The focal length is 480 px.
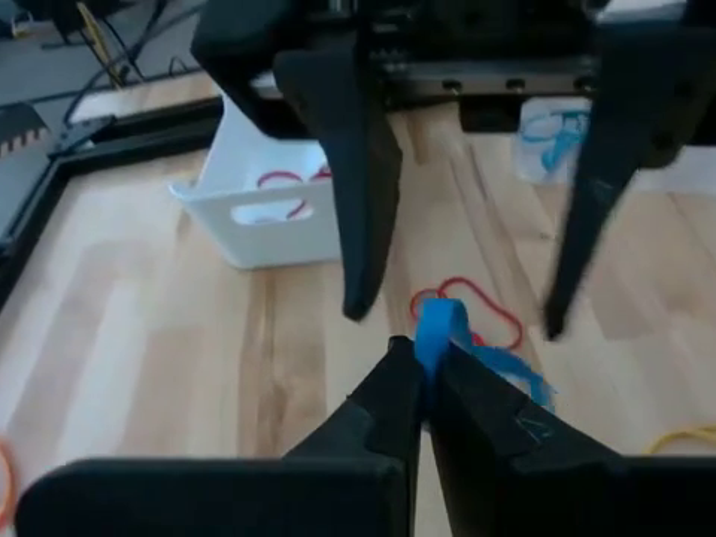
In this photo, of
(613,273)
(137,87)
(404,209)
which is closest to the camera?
(613,273)

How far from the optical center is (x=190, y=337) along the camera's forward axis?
35.1cm

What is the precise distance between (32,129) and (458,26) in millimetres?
3016

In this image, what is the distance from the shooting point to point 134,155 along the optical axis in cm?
51.4

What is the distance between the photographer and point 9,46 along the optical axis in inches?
134.68

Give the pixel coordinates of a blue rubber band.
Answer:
(439,331)

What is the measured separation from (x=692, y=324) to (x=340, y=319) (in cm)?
22.2

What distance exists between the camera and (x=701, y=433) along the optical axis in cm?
24.0

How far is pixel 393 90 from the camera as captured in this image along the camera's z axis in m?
0.16

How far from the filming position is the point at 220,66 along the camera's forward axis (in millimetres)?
160

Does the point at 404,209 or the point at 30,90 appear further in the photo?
the point at 30,90

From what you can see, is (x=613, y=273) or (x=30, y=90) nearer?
(x=613, y=273)

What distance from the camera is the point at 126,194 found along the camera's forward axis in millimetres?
486

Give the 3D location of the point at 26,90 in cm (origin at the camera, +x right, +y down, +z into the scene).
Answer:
(-193.1, -103.8, 289.1)

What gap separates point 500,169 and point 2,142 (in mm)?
2893

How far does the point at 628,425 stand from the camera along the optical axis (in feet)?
0.82

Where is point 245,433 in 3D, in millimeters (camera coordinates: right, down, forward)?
(-68, 100, 294)

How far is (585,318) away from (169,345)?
0.28 meters
